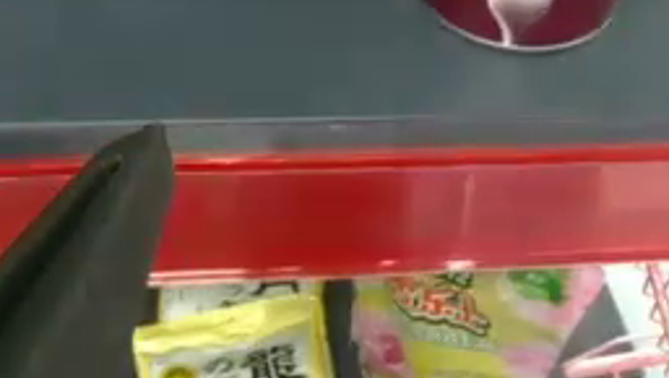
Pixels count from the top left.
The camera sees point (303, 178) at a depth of 251 mm.
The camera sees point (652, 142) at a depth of 247 mm.
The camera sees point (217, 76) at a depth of 261 mm.
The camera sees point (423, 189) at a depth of 253 mm.
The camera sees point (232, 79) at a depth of 261 mm.
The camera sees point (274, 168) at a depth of 250 mm.
